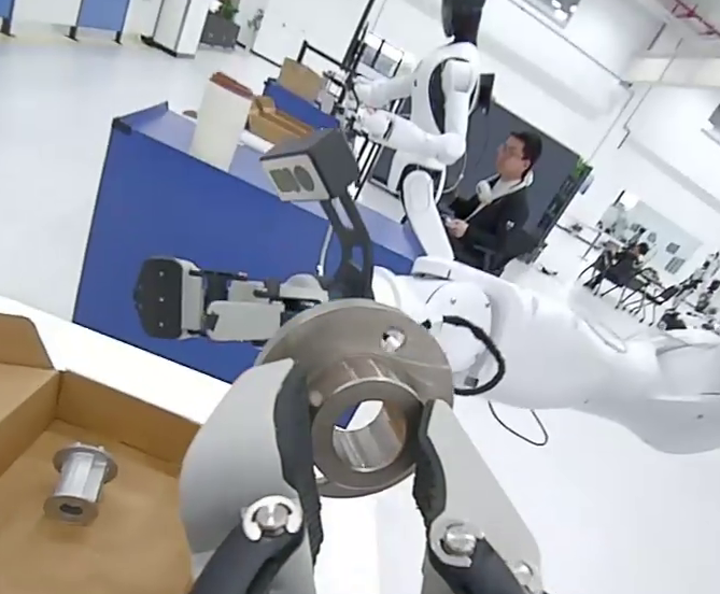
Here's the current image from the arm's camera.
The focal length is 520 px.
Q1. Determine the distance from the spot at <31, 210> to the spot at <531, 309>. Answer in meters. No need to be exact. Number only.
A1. 2.5

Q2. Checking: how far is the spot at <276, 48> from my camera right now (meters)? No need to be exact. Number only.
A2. 7.2

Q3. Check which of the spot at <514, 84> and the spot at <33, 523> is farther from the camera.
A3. spot at <514, 84>

